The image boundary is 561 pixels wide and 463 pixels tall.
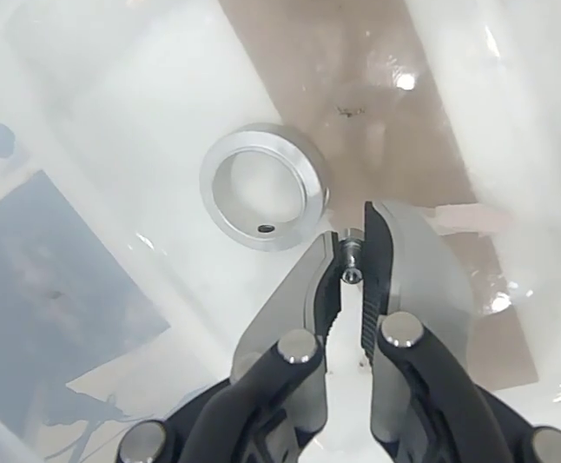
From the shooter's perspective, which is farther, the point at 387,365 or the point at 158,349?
the point at 158,349

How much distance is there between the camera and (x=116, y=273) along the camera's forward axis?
216 mm

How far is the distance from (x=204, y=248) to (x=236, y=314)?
0.124 feet

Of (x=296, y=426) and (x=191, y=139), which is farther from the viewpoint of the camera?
(x=191, y=139)

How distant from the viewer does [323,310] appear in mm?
106

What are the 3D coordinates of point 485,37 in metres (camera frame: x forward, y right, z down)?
(0.132, 0.070, -0.066)

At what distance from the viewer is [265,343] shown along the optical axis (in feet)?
0.306

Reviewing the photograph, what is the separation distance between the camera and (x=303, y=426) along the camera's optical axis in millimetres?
88

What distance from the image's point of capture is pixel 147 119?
0.180m

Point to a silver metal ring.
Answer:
(265, 197)

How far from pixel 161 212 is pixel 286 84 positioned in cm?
8.3

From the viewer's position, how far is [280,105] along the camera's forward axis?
16.1 centimetres

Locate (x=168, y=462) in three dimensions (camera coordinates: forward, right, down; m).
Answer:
(0.072, -0.019, 0.039)

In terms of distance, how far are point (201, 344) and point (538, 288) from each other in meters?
0.166

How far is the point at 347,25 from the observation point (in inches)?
5.62

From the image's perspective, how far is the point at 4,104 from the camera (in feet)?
0.634

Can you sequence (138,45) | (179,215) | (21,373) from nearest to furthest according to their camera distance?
(21,373)
(138,45)
(179,215)

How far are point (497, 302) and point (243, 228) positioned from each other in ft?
0.373

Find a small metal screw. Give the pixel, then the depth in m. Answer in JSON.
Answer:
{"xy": [349, 261], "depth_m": 0.121}
